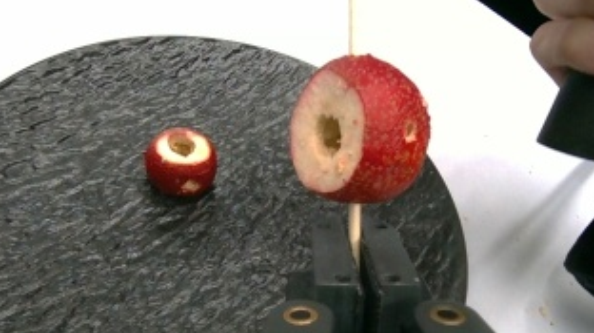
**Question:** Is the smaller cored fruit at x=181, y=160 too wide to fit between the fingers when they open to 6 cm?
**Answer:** Nope.

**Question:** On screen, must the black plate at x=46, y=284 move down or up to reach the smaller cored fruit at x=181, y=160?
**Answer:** Up.

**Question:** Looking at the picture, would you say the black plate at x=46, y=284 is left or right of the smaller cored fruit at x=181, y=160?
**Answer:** Left.

